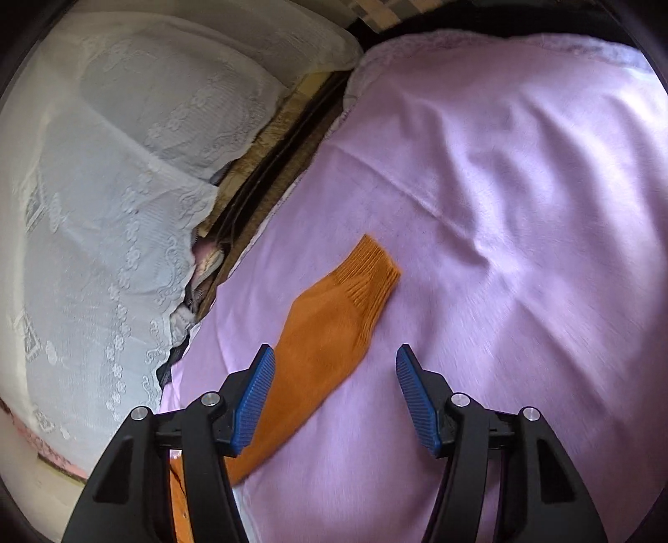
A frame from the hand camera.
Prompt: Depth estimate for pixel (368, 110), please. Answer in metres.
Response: 0.210 m

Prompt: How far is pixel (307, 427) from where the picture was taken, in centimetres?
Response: 13.3 cm

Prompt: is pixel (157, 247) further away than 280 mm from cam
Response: yes

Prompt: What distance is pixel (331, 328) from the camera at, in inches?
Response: 5.7 in

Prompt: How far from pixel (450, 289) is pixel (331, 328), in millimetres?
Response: 69 mm

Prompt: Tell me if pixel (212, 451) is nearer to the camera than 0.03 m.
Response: no

